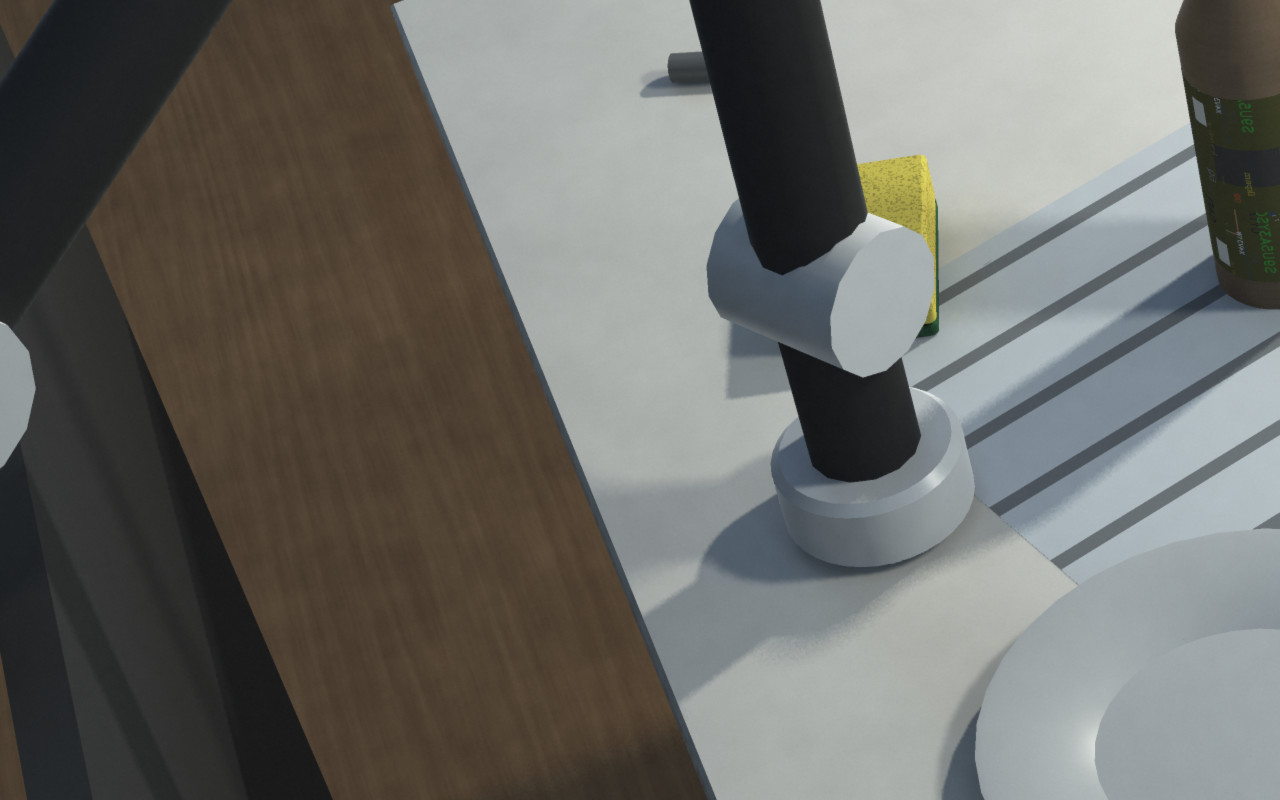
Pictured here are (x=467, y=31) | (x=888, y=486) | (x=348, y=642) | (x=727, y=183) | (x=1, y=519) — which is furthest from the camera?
(x=348, y=642)

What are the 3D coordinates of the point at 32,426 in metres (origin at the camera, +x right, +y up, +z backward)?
(-0.221, -0.010, -1.298)

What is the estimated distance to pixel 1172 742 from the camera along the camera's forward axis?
131.6cm

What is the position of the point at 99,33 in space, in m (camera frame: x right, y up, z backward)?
(-0.167, 0.113, -1.103)

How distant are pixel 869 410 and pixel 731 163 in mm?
122

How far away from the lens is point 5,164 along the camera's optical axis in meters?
1.101

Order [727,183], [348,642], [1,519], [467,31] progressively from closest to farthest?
[1,519] < [727,183] < [467,31] < [348,642]

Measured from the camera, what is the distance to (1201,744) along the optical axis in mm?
1312

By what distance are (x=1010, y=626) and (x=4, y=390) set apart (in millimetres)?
447

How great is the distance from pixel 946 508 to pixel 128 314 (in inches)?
61.57

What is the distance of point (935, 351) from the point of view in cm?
152.0

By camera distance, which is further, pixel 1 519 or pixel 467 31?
pixel 467 31

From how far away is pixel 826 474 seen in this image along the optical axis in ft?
4.665

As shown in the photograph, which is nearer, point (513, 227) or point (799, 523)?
point (799, 523)

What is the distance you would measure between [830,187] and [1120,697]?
220 millimetres

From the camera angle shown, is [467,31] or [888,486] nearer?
[888,486]

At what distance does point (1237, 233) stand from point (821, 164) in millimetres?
233

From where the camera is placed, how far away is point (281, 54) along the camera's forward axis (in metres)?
3.121

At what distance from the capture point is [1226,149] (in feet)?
4.726

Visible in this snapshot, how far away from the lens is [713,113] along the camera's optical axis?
1.689 meters

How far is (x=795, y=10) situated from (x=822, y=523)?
0.233 metres

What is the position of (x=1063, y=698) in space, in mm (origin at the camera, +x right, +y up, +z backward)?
(158, -112, -1337)

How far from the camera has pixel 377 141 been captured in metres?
2.986
